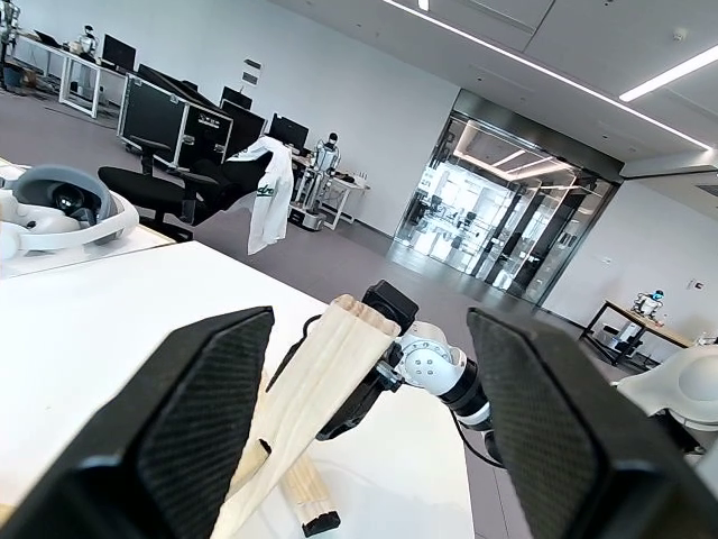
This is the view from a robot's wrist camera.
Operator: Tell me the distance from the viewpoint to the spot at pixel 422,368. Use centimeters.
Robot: 33.9
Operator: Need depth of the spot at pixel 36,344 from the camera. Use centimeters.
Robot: 39.0
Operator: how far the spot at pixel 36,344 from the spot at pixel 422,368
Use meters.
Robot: 0.440
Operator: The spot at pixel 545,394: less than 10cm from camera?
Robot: Yep
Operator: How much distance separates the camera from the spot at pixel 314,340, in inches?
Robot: 8.1
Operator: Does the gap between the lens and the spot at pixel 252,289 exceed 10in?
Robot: Yep
